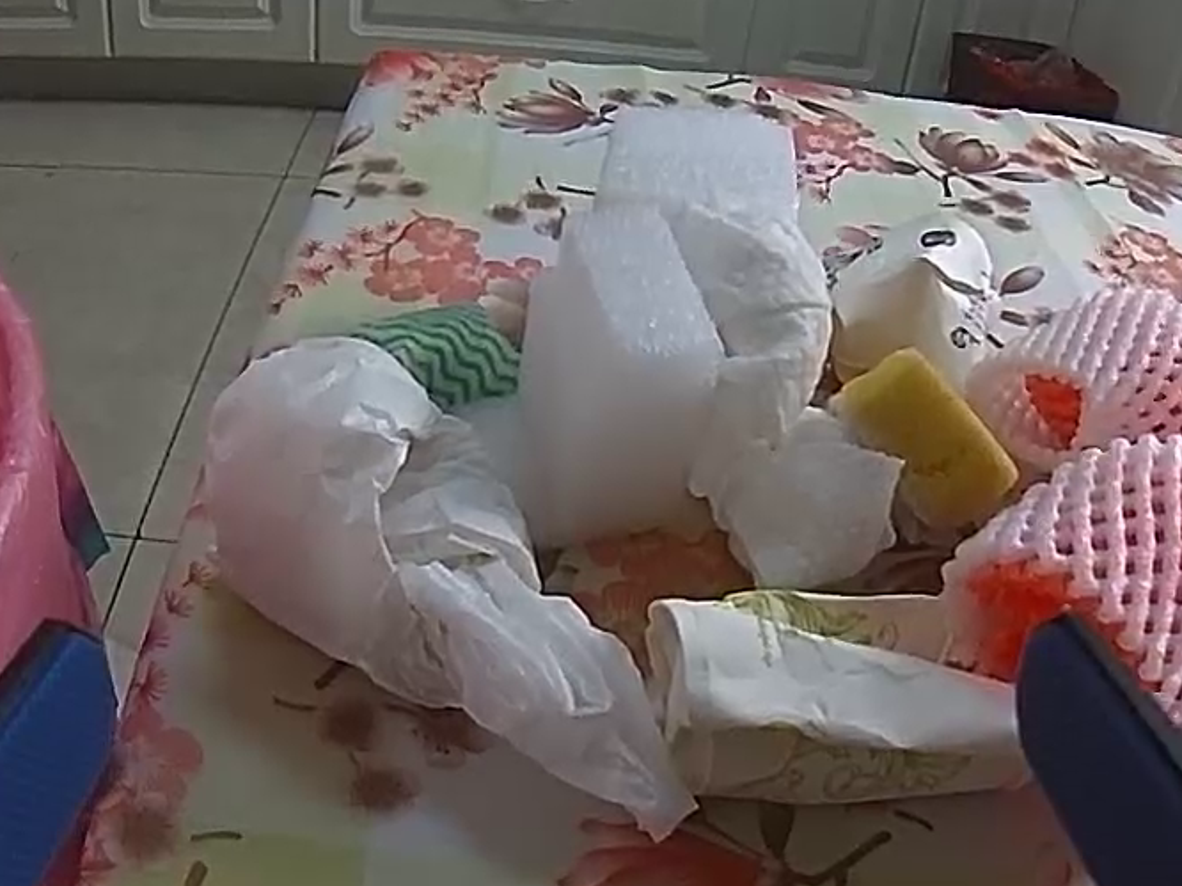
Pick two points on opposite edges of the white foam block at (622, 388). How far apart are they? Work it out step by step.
True size ≈ 8.9 cm
Opposite edges: (622, 205), (622, 531)
Apparent size = 531 - 205 = 326 px
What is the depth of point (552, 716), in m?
0.217
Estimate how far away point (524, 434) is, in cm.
30.8
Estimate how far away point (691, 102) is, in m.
0.565
